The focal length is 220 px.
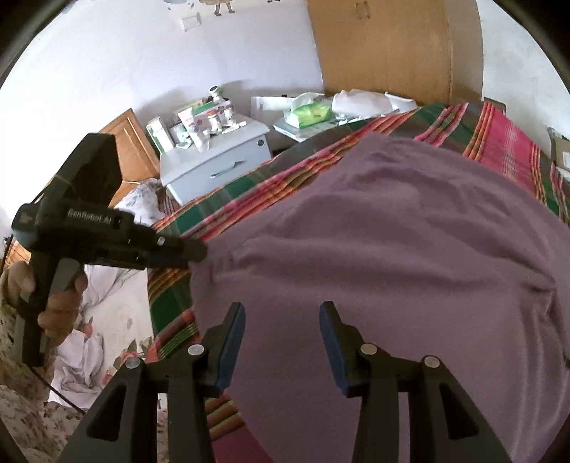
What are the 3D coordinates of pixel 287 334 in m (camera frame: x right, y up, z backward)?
(0.003, -0.053, -0.131)

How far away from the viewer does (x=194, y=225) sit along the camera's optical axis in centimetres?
24.4

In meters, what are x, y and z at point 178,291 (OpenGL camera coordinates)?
(-0.099, -0.040, -0.190)

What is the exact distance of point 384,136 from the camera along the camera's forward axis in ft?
0.816

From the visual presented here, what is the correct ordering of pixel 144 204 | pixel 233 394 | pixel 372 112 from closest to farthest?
pixel 233 394 < pixel 372 112 < pixel 144 204

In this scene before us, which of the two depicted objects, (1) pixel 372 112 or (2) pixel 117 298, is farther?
(2) pixel 117 298

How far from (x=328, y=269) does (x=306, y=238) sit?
0.034 metres

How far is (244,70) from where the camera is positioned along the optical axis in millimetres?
853

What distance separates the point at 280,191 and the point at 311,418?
0.216 metres

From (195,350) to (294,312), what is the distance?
7.7 cm

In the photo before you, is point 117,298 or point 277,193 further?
point 117,298

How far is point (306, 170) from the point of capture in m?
0.250

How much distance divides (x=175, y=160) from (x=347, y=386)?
33.36 inches

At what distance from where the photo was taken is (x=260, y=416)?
106 mm

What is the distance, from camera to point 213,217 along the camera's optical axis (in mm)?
243

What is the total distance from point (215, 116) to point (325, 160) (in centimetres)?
71.9

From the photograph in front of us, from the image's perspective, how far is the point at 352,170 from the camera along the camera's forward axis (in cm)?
21.4

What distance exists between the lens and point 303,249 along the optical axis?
159mm

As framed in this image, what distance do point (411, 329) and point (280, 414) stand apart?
0.094 meters

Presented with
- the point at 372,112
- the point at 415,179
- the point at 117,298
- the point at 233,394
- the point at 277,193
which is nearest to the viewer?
the point at 233,394

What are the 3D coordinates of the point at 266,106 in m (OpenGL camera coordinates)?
(-0.076, 0.664, -0.863)

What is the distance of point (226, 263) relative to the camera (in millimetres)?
177
